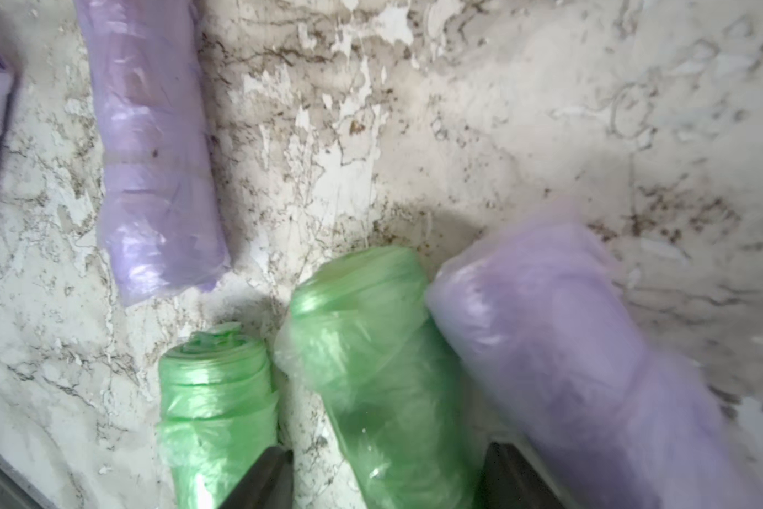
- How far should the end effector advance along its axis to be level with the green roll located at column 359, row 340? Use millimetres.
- 5 millimetres
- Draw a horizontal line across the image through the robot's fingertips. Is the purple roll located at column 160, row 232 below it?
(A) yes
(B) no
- B
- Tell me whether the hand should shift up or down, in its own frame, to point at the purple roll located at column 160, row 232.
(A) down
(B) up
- B
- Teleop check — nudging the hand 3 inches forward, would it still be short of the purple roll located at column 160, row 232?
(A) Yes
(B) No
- B
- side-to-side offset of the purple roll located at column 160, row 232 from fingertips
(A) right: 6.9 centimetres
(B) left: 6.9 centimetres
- B
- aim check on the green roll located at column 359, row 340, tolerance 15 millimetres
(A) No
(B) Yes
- A
